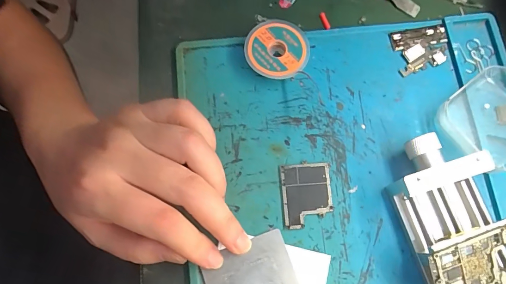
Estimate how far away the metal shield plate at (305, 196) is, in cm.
21.1
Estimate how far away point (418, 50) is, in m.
0.24
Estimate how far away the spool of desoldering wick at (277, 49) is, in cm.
22.8
